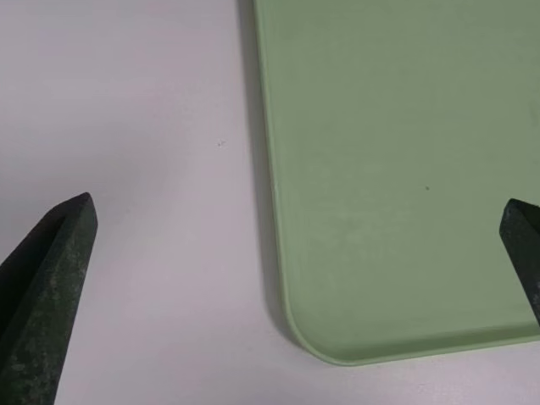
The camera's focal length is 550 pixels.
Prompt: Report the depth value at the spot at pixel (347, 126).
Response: Around 29.5 centimetres.

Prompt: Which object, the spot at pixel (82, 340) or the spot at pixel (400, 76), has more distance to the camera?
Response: The spot at pixel (400, 76).

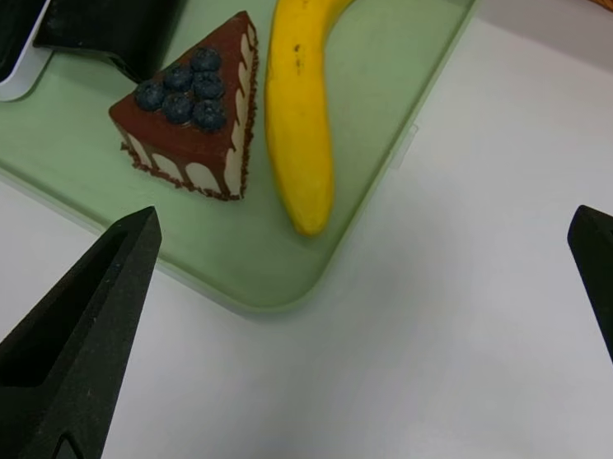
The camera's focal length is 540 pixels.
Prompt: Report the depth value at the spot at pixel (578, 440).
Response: Around 25.4 centimetres.

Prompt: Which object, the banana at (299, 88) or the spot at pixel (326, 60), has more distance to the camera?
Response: The spot at pixel (326, 60).

